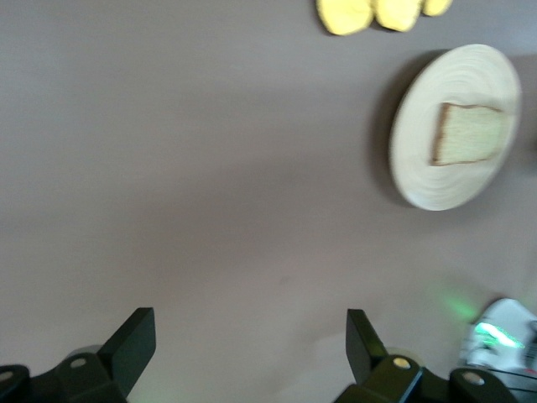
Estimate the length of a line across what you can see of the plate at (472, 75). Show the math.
Actual size ~ 30.7 cm
Edges: (427, 209), (482, 45)
Size in the image = sqrt((482 - 427)**2 + (209 - 45)**2) = 173 px
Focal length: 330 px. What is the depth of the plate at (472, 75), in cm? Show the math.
Distance = focal length * actual size / size in the image = 330 * 30.7 / 173 = 58.6 cm
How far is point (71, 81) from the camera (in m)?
0.39
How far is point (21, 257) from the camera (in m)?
0.43
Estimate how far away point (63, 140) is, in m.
0.40
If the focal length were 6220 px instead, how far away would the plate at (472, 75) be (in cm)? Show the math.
Distance = focal length * actual size / size in the image = 6220 * 30.7 / 173 = 1103.8 cm
